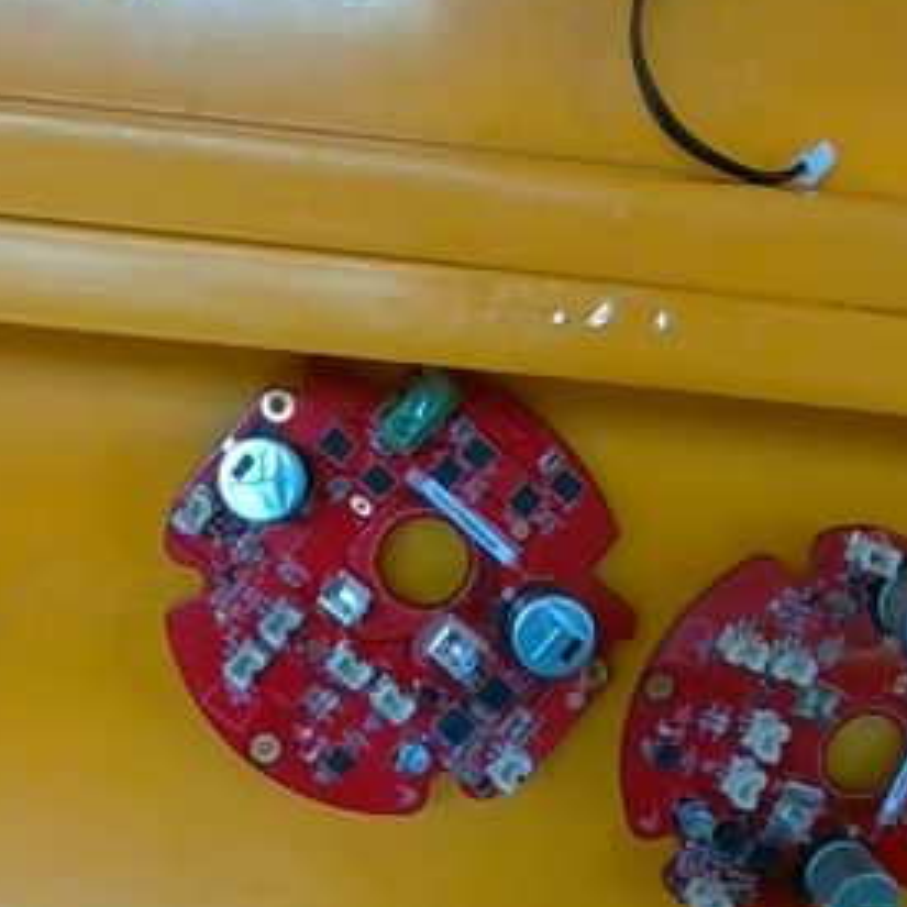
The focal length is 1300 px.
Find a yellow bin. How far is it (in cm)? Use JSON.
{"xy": [93, 28], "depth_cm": 24.2}
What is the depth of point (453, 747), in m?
0.268
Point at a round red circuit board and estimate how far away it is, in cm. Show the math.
Pixel: (291, 634)
Endpoints: (224, 443), (562, 737)
Size in pixels = sqrt((562 - 224)^2 + (737 - 443)^2) = 448 px
Real size ≈ 9.1 cm
Depth = focal length * real size / size in pixels = 1300 * 9.1 / 448 = 26.4 cm
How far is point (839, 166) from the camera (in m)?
0.251
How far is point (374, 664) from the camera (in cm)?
26.2
